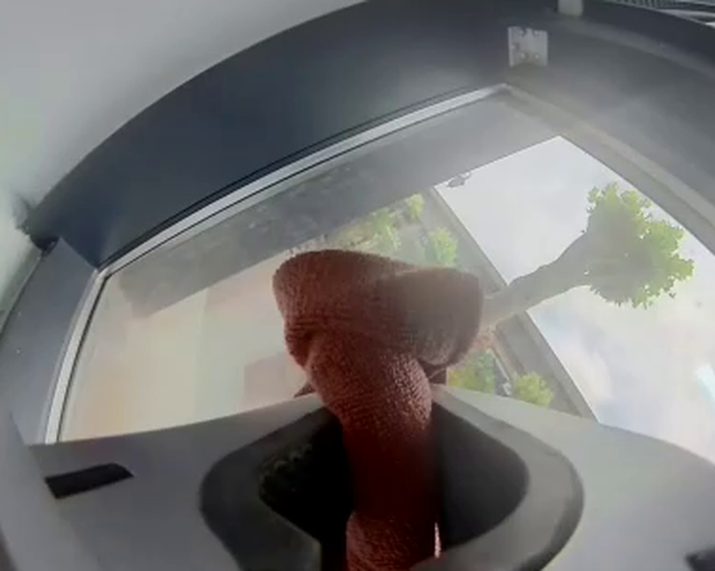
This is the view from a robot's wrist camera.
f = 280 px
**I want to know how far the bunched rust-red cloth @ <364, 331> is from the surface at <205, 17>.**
0.319 meters.

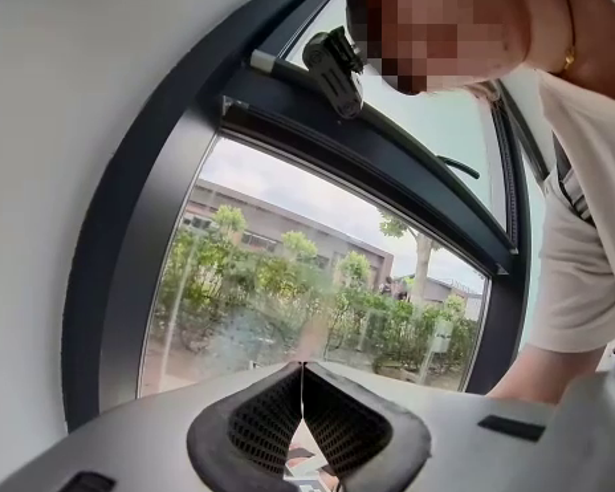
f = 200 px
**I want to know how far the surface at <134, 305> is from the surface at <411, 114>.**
0.653 meters.

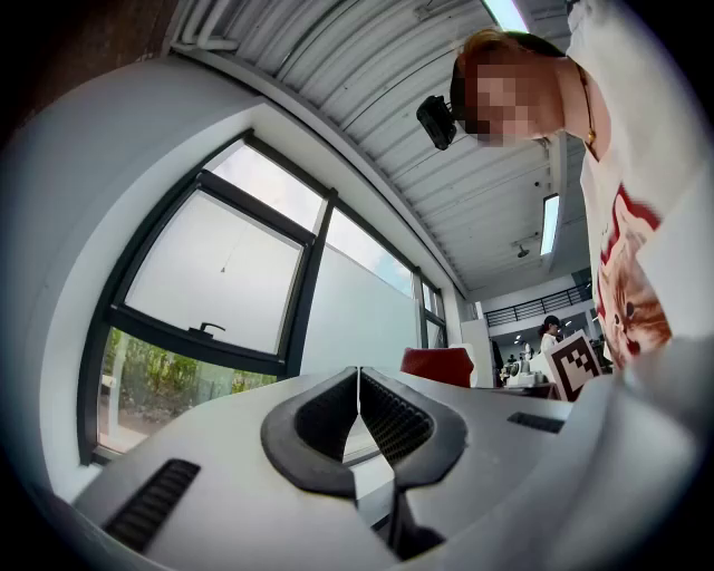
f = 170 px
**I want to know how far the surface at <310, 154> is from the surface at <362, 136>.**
0.549 meters.

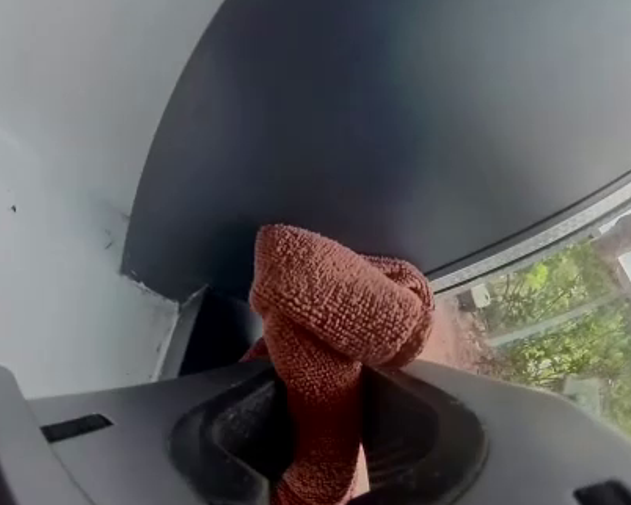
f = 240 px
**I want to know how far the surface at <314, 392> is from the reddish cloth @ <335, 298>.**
0.036 meters.

